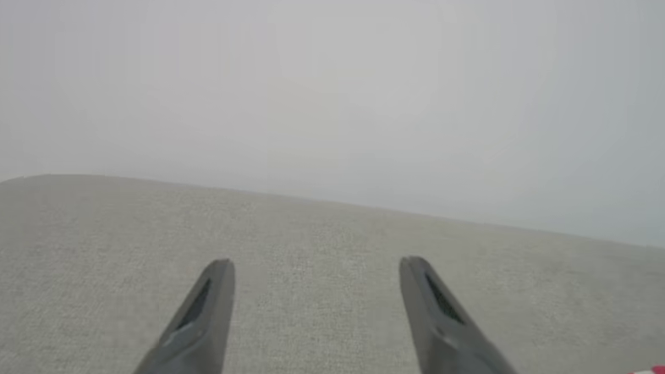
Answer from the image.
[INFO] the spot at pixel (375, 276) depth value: 11.8 in
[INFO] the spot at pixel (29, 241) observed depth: 12.1 in
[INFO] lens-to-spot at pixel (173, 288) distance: 10.8 in
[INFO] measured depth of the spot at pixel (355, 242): 13.2 in
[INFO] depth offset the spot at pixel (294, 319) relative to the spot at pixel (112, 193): -4.7 in
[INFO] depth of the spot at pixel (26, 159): 21.3 in
